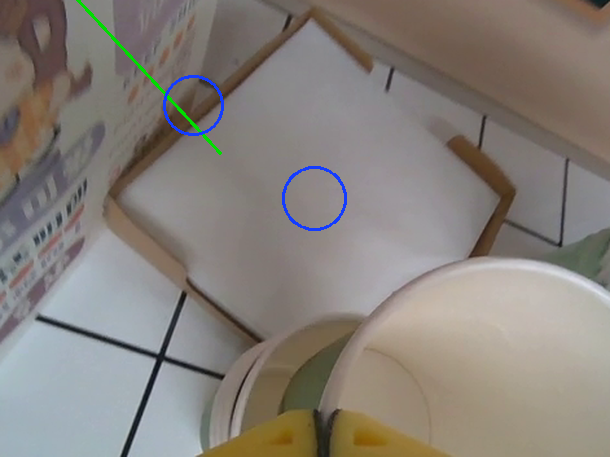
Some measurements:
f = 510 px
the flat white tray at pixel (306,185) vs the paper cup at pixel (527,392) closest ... paper cup
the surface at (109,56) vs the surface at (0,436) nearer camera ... surface at (109,56)
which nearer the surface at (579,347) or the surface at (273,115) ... surface at (579,347)
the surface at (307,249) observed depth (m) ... 0.326
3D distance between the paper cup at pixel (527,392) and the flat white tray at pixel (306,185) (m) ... 0.225
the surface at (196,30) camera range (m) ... 0.245
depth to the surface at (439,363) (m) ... 0.150
